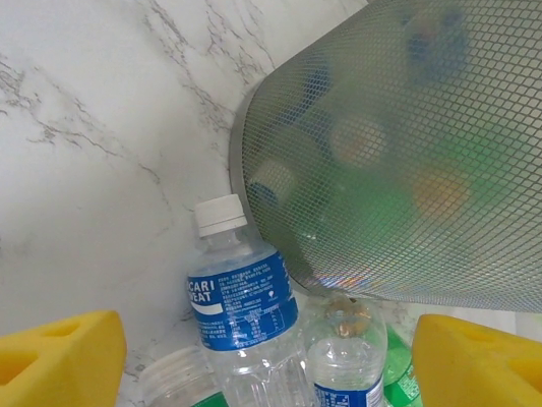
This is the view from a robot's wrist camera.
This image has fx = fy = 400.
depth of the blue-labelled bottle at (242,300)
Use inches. That's 9.0 in.
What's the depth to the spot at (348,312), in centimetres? The camera is 27.9 cm from the spot at (348,312).
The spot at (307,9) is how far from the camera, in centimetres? That's 41.7 cm.
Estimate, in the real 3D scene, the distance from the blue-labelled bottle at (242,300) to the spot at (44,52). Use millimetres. About 185 mm.
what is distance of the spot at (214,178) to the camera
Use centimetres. Depth: 29.8 cm.
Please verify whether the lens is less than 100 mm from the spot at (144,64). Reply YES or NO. NO.
